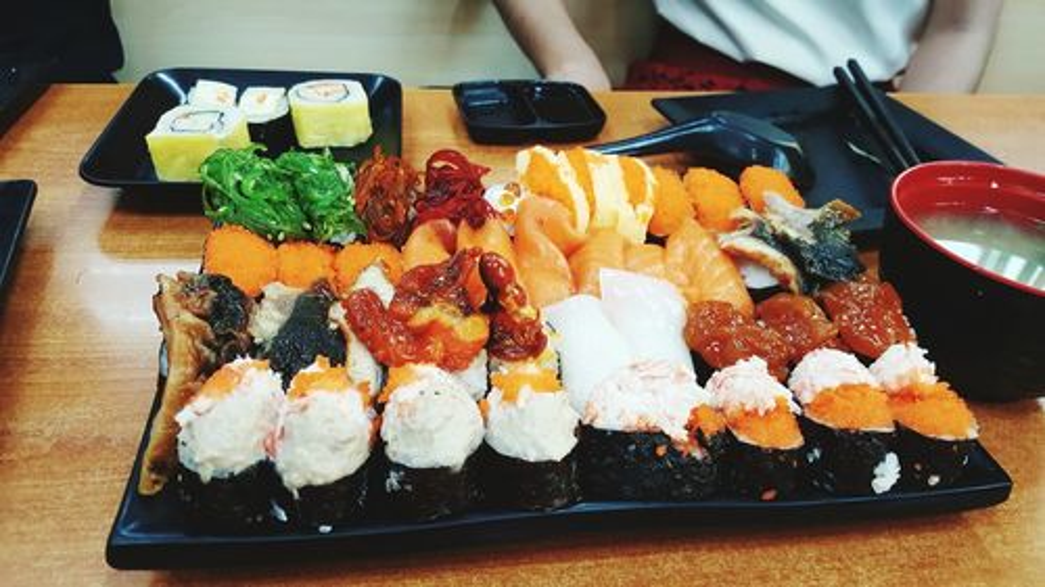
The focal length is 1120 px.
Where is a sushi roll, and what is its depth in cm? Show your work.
Position in the image: (228, 448)
Opposite edges: (216, 529), (243, 360)
Size in pixels = sqrt((243 - 216)^2 + (529 - 360)^2) = 171 px
Actual size ≈ 5.9 cm
Distance from the camera = focal length * actual size / size in pixels = 1120 * 5.9 / 171 = 38.6 cm
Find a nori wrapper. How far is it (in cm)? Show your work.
Position in the image: (642, 466)
Opposite edges: (579, 458), (717, 477)
Size in pixels = sqrt((717 - 579)^2 + (477 - 458)^2) = 139 px
Actual size ≈ 5.0 cm
Distance from the camera = focal length * actual size / size in pixels = 1120 * 5.0 / 139 = 40.3 cm
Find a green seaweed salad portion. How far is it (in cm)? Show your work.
Position in the image: (281, 195)
Opposite edges: (201, 178), (362, 222)
Size in pixels = sqrt((362 - 201)^2 + (222 - 178)^2) = 167 px
Actual size ≈ 7.8 cm
Distance from the camera = focal length * actual size / size in pixels = 1120 * 7.8 / 167 = 52.3 cm
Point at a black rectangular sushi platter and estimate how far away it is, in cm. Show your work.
Position in the image: (488, 523)
Opposite edges: (111, 542), (1008, 491)
Size in pixels = sqrt((1008 - 111)^2 + (542 - 491)^2) = 898 px
Actual size ≈ 31.5 cm
Distance from the camera = focal length * actual size / size in pixels = 1120 * 31.5 / 898 = 39.3 cm
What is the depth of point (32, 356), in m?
0.481
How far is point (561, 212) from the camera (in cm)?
53.7
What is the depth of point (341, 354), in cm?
43.4
